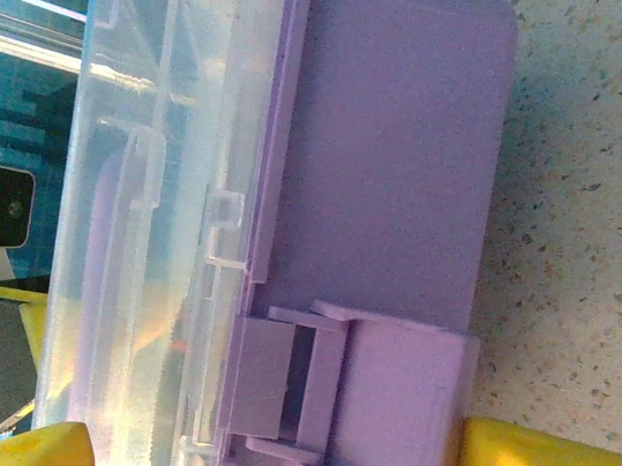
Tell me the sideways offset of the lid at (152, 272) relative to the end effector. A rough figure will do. left: 1 in
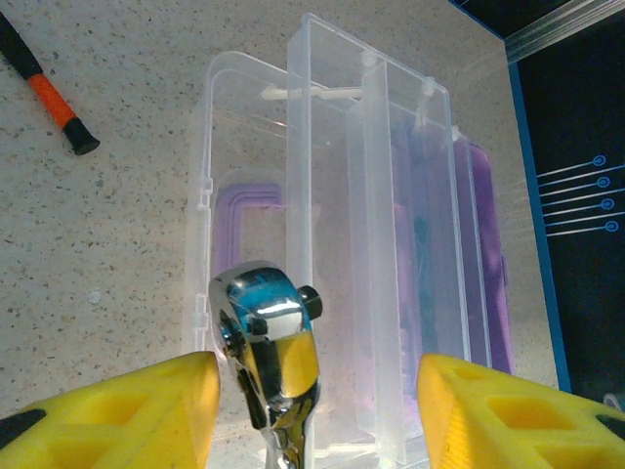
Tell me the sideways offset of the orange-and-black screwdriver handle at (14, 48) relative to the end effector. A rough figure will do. left: 7 in
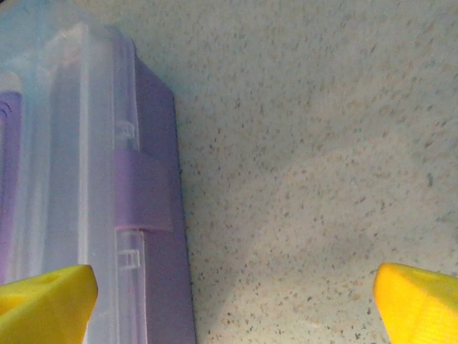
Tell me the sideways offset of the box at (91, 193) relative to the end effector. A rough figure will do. left: 3 in
